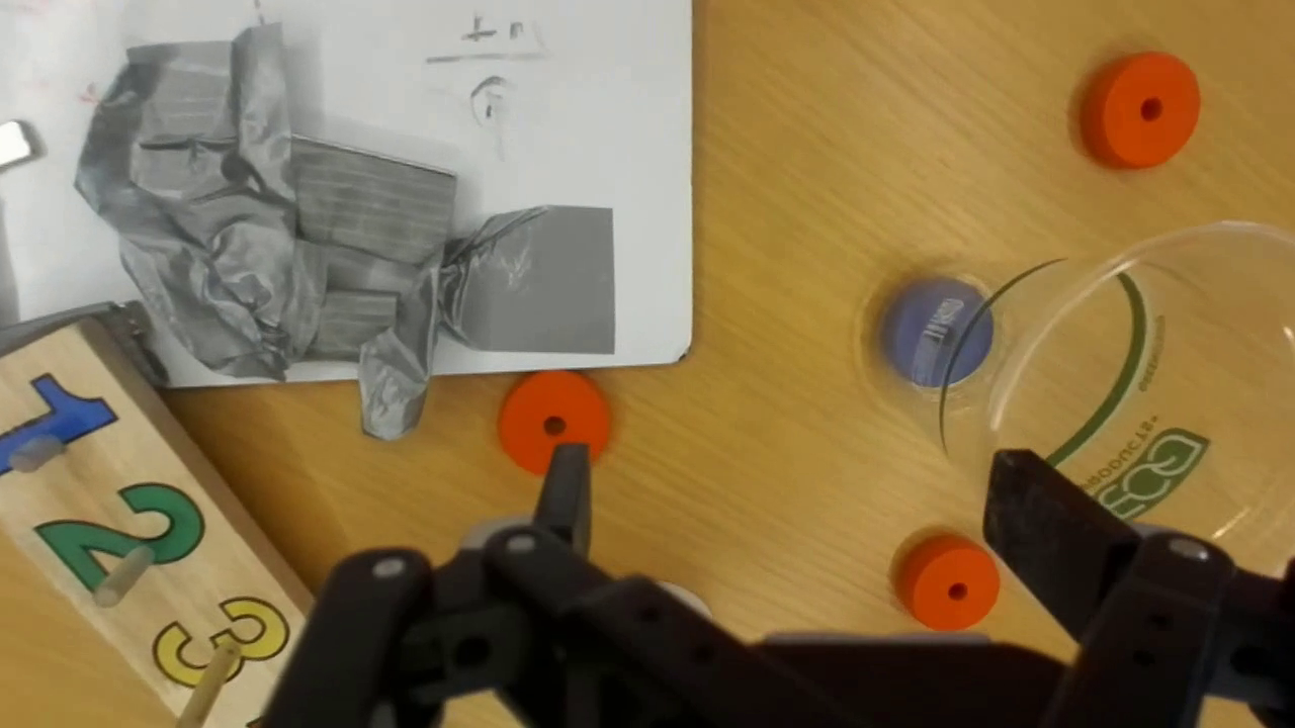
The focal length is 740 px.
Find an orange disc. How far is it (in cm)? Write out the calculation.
Location: (554, 413)
Edge pixels: (499, 435), (606, 404)
Span in the image = √((606 - 499)² + (435 - 404)²) = 111 px
Real span ≈ 3.5 cm
Depth = focal length · real span / span in the image = 740 · 3.5 / 111 = 23.3 cm
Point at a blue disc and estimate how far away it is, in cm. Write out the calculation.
Location: (933, 332)
Edge pixels: (937, 278), (937, 386)
Span in the image = 386 - 278 = 108 px
Real span ≈ 3.7 cm
Depth = focal length · real span / span in the image = 740 · 3.7 / 108 = 25.4 cm
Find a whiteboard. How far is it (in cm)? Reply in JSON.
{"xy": [582, 62], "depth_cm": 22.1}
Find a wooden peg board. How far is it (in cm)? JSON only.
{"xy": [133, 491], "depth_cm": 21.0}
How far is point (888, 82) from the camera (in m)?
0.240
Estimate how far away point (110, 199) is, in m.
0.200
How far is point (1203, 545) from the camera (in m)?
0.116
